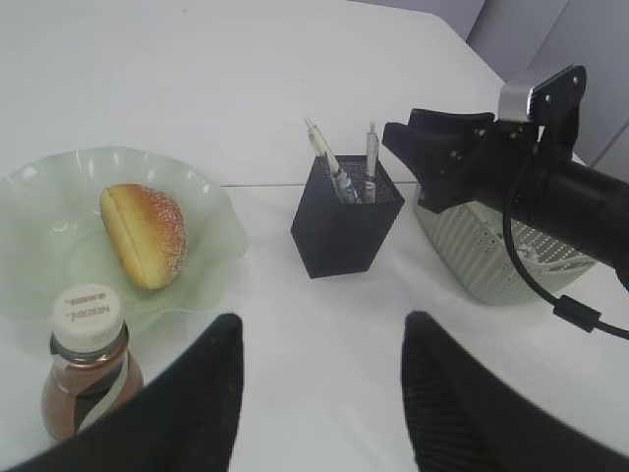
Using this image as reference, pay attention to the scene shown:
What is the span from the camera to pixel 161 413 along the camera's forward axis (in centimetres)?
7.6

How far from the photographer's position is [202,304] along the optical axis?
1.310ft

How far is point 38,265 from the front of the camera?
1.384 feet

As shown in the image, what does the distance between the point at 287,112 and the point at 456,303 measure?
0.369m

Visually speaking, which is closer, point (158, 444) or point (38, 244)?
point (158, 444)

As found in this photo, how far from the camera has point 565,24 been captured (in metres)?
1.139

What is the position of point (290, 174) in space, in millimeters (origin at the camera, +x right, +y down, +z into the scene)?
(-33, -57, 622)

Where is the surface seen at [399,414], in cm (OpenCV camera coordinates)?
(7.3, 17.1, 42.5)

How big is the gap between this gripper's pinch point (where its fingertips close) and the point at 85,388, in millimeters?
195

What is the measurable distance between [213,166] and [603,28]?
0.938 meters

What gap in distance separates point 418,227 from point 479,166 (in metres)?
0.242

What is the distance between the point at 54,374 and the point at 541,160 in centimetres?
34.3

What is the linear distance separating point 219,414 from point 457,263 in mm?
487

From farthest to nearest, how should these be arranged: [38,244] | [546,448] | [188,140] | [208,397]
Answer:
[188,140] > [38,244] > [208,397] > [546,448]

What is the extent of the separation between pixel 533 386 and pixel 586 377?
2.88 inches

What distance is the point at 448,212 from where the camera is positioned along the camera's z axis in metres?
0.546

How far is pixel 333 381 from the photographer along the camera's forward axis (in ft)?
1.414

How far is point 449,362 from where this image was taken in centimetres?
9.2

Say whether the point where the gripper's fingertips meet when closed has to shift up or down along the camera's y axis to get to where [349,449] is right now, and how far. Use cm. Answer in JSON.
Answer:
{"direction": "down", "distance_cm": 15.4}

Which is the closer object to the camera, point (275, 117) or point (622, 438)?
point (622, 438)

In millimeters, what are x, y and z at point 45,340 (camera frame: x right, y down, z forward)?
(-216, 97, 390)

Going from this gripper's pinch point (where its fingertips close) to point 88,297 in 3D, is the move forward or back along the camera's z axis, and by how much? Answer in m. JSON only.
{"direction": "forward", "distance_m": 0.122}

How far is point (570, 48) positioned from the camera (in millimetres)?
1125

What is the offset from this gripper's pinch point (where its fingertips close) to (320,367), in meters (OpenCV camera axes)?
(0.002, 0.102, 0.316)

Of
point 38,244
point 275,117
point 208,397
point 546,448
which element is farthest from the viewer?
point 275,117

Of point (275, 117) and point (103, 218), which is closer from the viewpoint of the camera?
point (103, 218)

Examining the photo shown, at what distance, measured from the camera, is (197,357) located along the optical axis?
0.094 m
